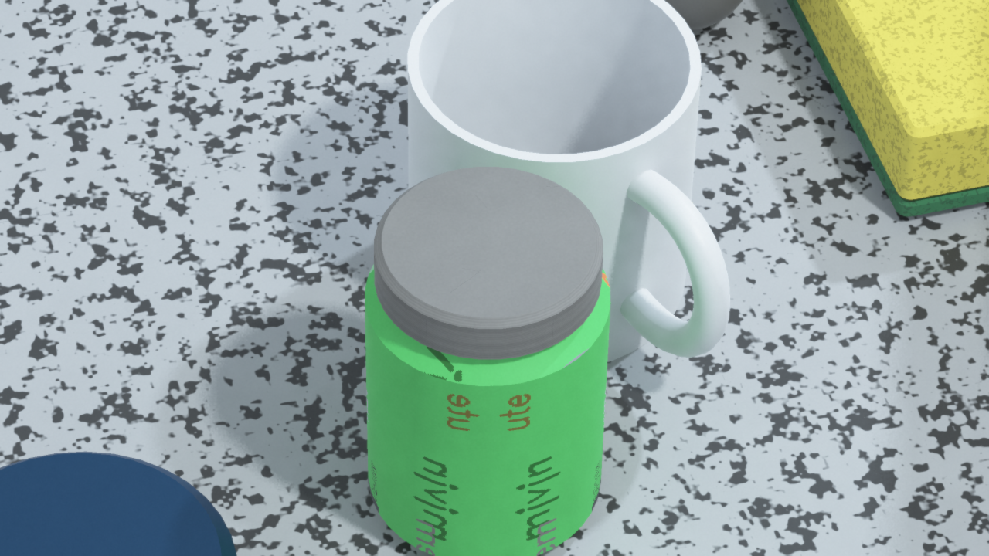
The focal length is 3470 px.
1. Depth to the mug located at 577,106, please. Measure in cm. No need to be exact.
~101 cm.
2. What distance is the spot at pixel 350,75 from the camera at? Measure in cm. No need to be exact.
~106 cm.
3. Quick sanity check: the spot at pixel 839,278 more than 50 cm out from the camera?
Yes.
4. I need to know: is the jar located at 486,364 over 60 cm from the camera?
Yes.
